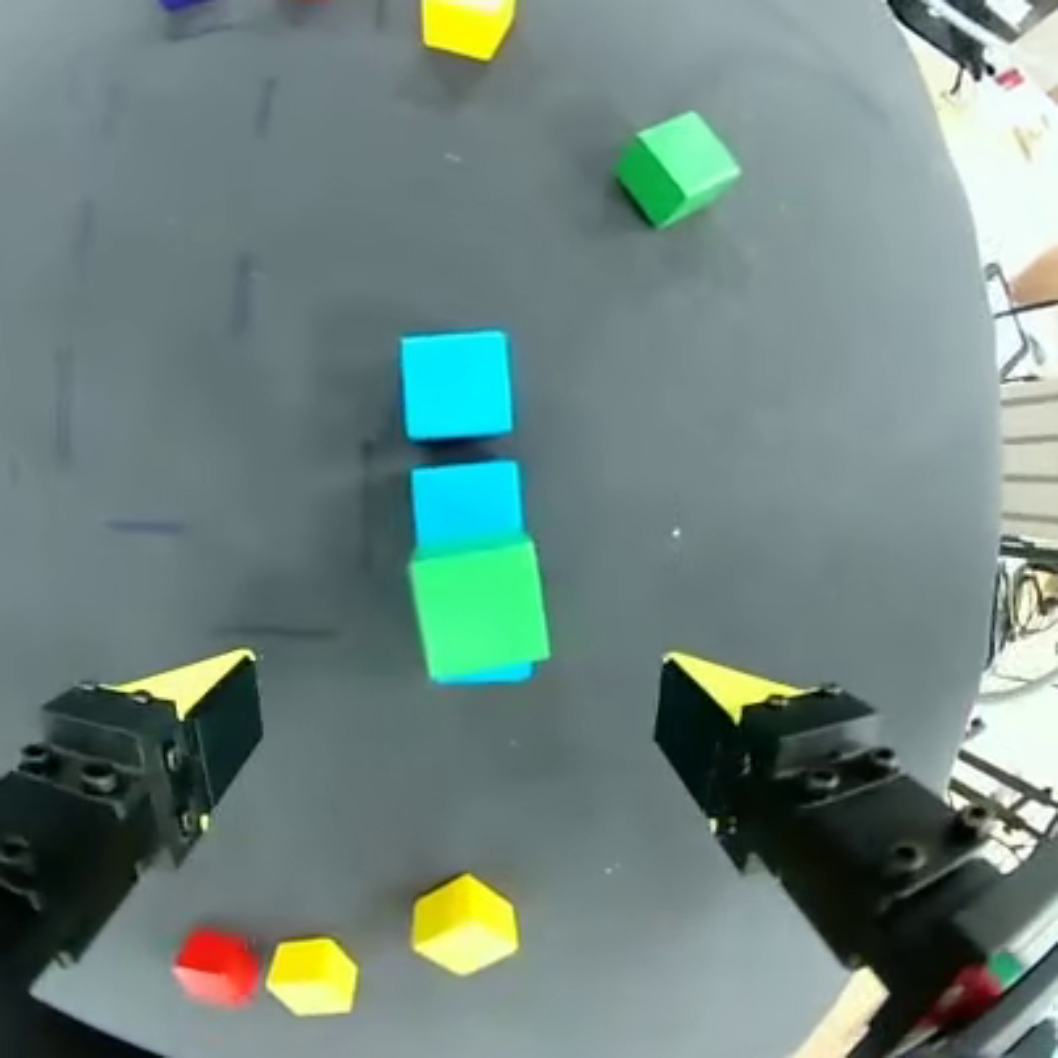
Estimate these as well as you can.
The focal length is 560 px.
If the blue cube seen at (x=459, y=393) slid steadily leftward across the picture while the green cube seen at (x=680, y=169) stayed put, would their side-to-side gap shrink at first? no
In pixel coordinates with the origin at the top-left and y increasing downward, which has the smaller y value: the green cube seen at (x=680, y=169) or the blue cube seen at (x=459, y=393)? the green cube
